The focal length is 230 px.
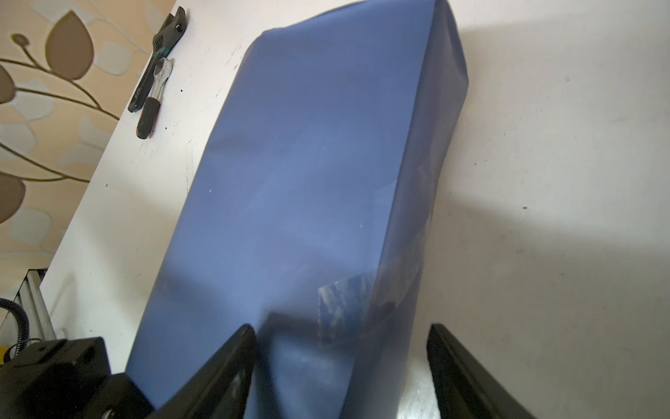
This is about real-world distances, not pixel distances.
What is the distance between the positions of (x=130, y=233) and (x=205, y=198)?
0.288 m

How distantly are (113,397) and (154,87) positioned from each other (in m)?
0.433

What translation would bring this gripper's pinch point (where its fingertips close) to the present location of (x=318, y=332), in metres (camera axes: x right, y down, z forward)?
(-0.007, -0.008, -0.012)

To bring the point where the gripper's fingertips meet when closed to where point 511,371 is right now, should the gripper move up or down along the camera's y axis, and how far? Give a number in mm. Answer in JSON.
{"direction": "down", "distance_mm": 26}

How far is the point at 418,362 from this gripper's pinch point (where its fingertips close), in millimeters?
68

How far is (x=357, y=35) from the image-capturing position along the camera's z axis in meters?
0.114

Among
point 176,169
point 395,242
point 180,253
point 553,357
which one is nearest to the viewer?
point 395,242

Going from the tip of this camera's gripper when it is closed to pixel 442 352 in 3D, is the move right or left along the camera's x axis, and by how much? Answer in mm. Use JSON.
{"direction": "right", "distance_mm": 37}

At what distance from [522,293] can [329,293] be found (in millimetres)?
104

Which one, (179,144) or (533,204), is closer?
(533,204)

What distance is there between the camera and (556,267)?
11.7cm

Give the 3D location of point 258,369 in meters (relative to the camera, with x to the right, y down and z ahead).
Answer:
(-0.032, 0.059, 0.089)

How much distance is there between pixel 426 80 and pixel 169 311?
0.161m

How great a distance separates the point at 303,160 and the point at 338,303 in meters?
0.060

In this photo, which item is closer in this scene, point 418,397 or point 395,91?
point 395,91

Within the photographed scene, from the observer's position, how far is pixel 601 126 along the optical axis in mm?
122

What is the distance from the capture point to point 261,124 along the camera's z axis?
131 mm

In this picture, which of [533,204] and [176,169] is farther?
[176,169]

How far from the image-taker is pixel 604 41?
0.131 metres

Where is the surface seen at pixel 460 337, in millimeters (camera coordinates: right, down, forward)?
(64, 68, 127)

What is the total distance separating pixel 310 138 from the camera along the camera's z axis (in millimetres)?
110

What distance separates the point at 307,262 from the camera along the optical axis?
0.303ft

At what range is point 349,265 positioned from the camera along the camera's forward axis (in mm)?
84

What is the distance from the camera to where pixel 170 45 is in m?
0.419

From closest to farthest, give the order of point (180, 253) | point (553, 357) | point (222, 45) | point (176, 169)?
1. point (553, 357)
2. point (180, 253)
3. point (176, 169)
4. point (222, 45)

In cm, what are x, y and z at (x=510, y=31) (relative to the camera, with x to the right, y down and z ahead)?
(11.2, -10.8, 15.7)

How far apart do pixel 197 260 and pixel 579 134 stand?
21.4 centimetres
